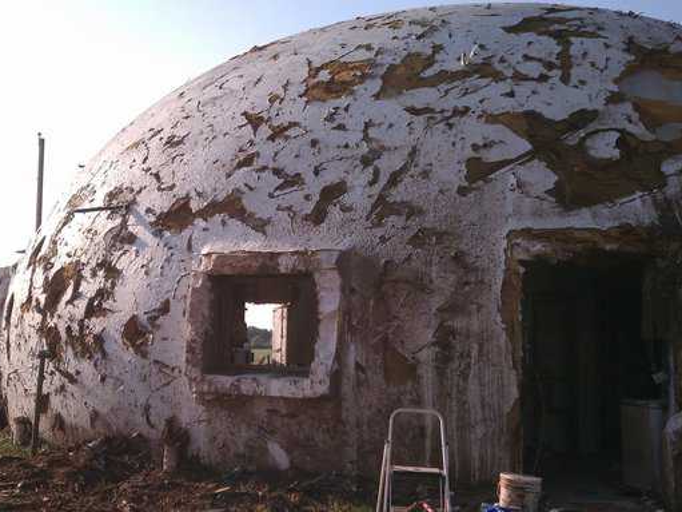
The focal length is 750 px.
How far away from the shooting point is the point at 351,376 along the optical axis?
227 inches

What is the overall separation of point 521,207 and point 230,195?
243cm

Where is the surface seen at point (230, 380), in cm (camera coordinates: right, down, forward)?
(-88, 99, 598)

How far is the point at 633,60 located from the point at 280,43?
3.72 m

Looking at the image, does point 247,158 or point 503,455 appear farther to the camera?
point 247,158

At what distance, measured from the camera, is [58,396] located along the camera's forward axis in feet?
23.5

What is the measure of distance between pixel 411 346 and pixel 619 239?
1734 millimetres

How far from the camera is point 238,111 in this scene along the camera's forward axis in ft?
23.4

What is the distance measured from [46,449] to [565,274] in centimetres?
547

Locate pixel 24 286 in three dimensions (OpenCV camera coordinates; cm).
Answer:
(-349, 34, 821)

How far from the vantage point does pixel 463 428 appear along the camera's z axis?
5.58 metres

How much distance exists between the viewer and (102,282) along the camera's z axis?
6899 mm

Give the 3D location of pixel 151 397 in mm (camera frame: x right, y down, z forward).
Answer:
(-1616, 1206, 6372)

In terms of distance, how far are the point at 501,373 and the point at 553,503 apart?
3.35 feet

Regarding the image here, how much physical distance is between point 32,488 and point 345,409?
265cm

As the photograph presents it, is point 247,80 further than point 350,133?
Yes

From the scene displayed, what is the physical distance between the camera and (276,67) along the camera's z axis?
7548 millimetres

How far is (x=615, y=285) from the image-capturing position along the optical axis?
7.76 meters

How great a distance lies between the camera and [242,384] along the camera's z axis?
5.96 meters

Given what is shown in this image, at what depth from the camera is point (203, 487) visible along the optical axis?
5782mm

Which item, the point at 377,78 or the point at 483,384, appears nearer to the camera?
the point at 483,384
